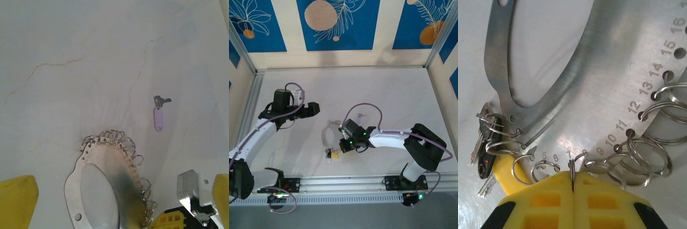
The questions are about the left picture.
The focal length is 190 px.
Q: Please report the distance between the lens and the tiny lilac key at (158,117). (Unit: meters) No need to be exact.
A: 0.37
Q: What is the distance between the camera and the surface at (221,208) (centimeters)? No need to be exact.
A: 9
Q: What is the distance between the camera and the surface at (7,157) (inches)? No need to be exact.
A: 8
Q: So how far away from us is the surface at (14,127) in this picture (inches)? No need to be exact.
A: 9
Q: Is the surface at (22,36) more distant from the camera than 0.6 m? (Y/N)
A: N
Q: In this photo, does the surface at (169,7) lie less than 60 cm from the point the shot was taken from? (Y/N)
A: Y
